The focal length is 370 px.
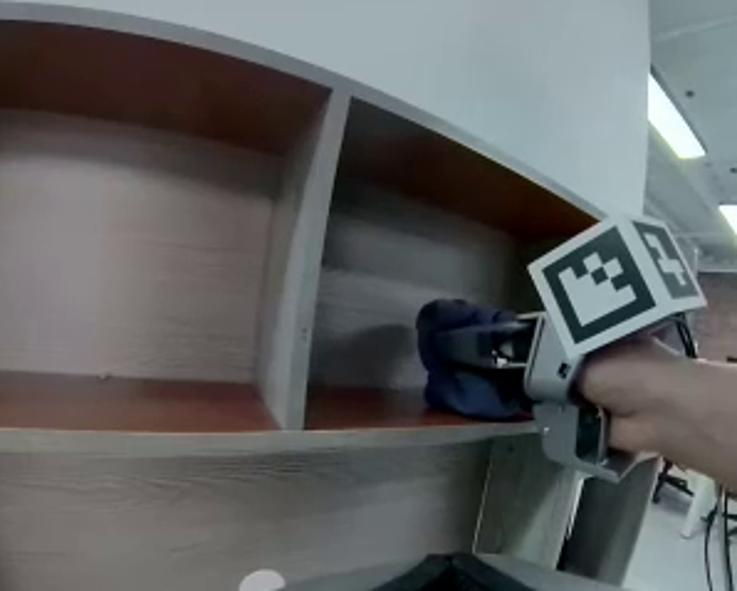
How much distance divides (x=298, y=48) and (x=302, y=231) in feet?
0.792

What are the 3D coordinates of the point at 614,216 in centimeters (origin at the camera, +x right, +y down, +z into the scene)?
(13.3, -5.0, 18.1)

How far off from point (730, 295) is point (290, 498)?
229.35 inches

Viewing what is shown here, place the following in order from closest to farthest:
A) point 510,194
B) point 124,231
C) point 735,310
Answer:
point 124,231 < point 510,194 < point 735,310

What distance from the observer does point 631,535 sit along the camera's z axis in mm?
434

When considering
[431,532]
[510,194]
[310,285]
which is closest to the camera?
[310,285]

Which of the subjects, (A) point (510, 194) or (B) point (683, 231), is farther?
(B) point (683, 231)

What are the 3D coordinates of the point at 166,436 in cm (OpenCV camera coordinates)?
(-11.2, 7.1, 18.9)

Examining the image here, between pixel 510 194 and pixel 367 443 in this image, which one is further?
pixel 510 194

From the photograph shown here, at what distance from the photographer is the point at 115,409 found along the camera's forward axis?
0.697 ft

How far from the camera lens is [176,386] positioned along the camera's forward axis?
28.3 centimetres

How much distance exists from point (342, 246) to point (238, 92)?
17.1 centimetres

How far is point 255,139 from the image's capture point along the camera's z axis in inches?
12.36

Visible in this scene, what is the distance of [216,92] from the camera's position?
0.793 feet

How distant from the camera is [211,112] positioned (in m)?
0.271

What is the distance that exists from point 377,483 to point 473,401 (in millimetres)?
180

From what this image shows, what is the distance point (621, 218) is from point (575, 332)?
7.1 cm

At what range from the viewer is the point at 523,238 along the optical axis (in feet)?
1.505

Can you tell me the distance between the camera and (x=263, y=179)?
339 mm

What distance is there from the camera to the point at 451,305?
1.044ft

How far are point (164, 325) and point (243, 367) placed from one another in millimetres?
75

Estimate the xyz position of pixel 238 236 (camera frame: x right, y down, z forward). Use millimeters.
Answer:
(-112, -52, 332)

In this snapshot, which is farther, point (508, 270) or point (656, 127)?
point (656, 127)
